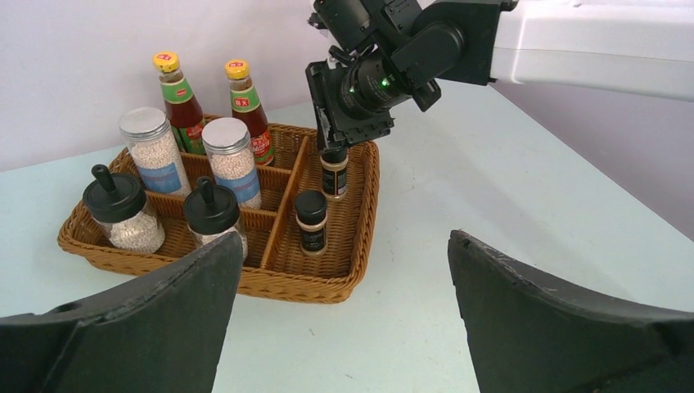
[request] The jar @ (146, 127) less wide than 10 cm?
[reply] Yes
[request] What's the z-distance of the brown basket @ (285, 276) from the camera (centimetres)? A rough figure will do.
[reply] Around 42 cm
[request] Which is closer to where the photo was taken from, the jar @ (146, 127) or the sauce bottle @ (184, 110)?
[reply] The jar
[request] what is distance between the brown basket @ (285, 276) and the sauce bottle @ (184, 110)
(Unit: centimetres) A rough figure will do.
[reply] Around 30 cm
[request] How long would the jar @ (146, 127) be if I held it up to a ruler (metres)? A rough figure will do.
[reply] Around 0.13 m
